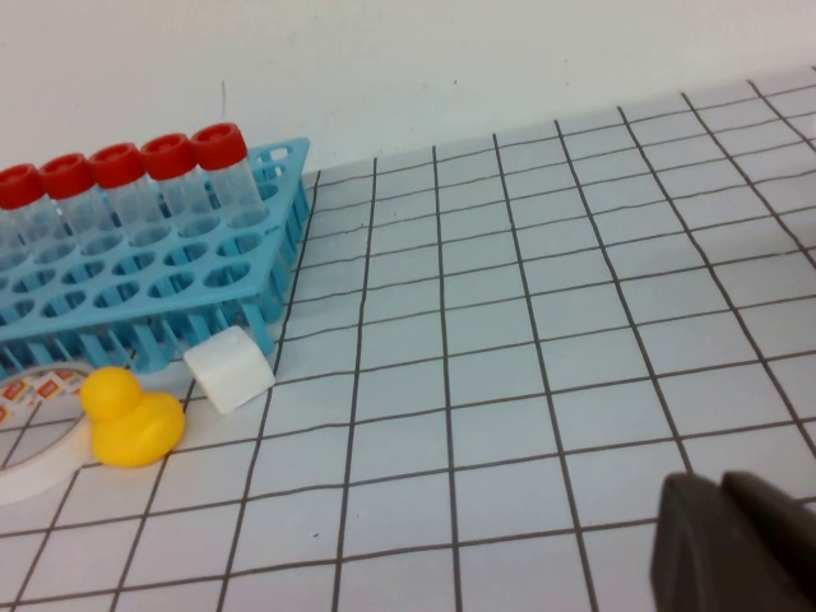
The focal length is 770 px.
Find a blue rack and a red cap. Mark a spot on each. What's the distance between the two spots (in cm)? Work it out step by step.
Blue rack: pixel (131, 306), depth: about 35.1 cm
Red cap: pixel (219, 145), depth: about 36.8 cm
Offset across the image: about 8.5 cm
Depth offset = 36.8 - 35.1 = 1.7 cm
Total distance = sqrt(offset across the image^2 + depth offset^2) = sqrt(8.5^2 + 1.7^2) = 8.7 cm
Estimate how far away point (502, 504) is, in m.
0.276
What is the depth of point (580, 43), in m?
0.481
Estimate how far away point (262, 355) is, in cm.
34.3
